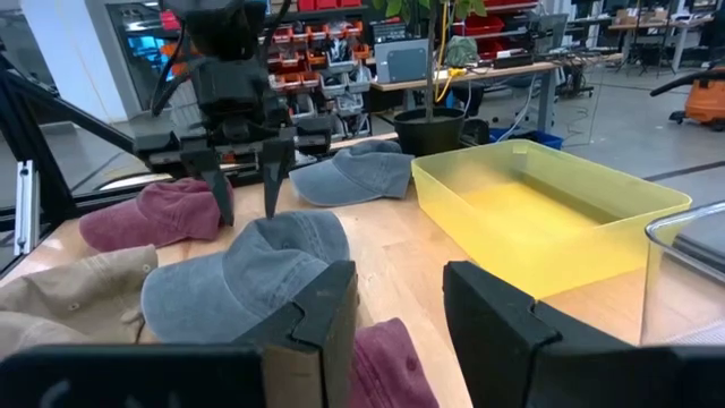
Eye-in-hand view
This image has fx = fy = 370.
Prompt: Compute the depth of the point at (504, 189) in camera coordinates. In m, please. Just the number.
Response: 0.554

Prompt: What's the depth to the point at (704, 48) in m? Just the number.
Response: 4.405

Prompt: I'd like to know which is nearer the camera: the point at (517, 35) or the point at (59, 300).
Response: point at (59, 300)

